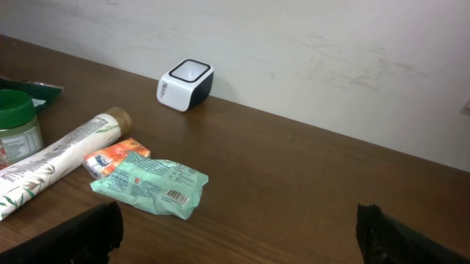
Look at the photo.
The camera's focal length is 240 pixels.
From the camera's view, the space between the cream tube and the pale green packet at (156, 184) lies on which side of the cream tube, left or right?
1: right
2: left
1
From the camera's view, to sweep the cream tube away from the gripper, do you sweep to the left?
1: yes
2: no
1
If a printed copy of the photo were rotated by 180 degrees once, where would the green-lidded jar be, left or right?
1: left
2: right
2
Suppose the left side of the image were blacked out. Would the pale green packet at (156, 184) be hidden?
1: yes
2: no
1
